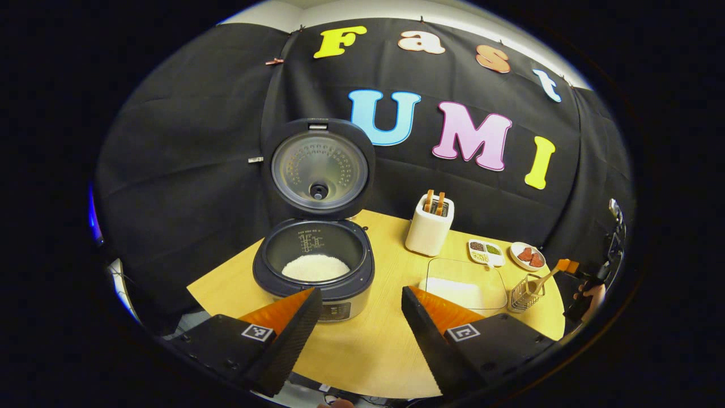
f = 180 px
Between the spot at 447,127 and the rice cooker at 314,272, the one that lies farther from the camera is the spot at 447,127.
The distance from the spot at 390,187 to the white toaster at 429,226 is thirty-six centimetres.
The estimated distance from the spot at 305,167 to the rice cooker at 314,272 is twenty-eight centimetres.
The real-world distance between the spot at 265,138 and the spot at 334,149 is approximately seventy-six centimetres.
The depth of the spot at 446,85 is fifty-eight centimetres.
From where the picture was taken, the white toaster at 429,226 is about fifty-two centimetres away.
The distance from the camera to the spot at 265,138 comes out to eighty-four centimetres.
Relative to the camera, the spot at 305,167 sits at a depth of thirty-seven centimetres.
